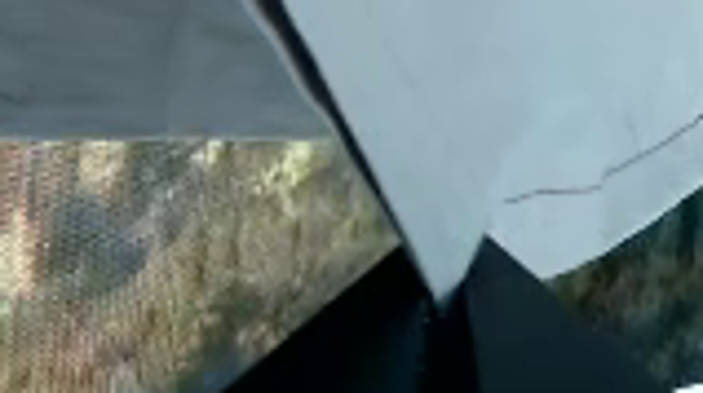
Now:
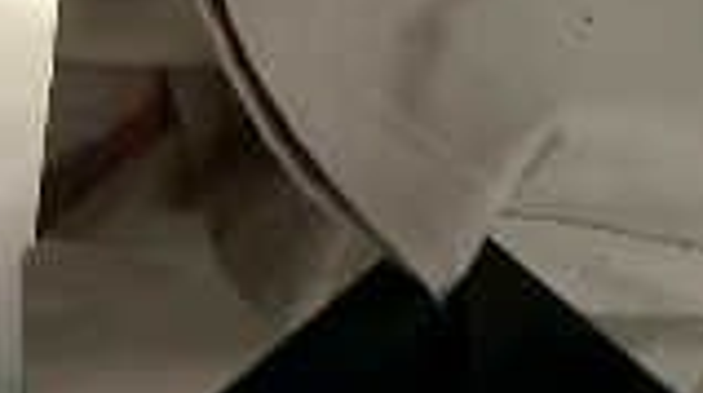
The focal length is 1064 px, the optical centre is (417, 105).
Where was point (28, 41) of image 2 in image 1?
out of view
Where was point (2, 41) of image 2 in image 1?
out of view
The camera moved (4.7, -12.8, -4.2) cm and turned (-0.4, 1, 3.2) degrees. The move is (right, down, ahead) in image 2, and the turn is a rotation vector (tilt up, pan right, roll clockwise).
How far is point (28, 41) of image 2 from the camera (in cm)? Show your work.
In image 1: out of view, so can't triangulate
Estimated depth ≈ 27.3 cm
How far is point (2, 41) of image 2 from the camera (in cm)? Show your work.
In image 1: out of view, so can't triangulate
Estimated depth ≈ 26.9 cm
